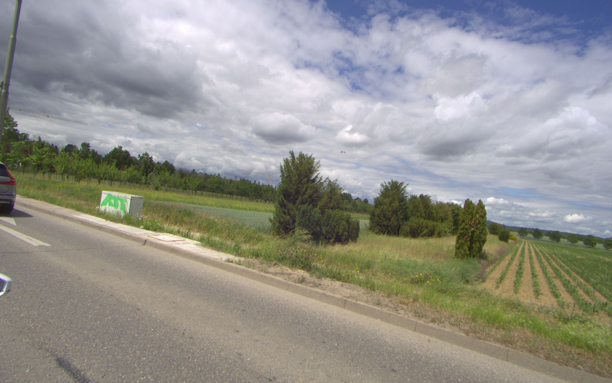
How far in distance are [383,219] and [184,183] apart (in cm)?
5485

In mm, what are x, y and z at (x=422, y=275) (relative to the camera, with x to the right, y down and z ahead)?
(4240, 2684, 11589)

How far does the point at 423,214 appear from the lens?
1569 inches

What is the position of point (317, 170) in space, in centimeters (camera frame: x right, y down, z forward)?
(66, -178, 1991)

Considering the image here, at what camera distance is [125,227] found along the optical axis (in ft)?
27.9

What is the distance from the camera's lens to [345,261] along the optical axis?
13311 millimetres

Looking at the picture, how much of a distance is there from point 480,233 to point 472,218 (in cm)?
130

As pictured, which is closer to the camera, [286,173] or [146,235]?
[146,235]

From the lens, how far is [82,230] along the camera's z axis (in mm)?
7963

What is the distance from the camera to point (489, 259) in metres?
24.6

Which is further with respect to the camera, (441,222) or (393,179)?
(441,222)

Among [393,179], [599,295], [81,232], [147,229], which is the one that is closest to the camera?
[81,232]

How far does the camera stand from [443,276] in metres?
12.0

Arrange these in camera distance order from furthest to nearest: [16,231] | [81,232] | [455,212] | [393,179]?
[455,212] > [393,179] > [81,232] > [16,231]

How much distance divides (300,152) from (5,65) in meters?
16.6

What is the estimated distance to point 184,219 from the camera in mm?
18467

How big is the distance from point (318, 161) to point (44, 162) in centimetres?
5167

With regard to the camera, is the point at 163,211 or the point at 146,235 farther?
the point at 163,211

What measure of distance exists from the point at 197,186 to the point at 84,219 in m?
62.9

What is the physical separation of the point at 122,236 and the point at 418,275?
9.65 metres

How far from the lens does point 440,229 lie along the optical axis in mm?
38203

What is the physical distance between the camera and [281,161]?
779 inches

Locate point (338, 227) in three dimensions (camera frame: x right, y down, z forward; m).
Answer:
(1.82, 1.59, 18.76)
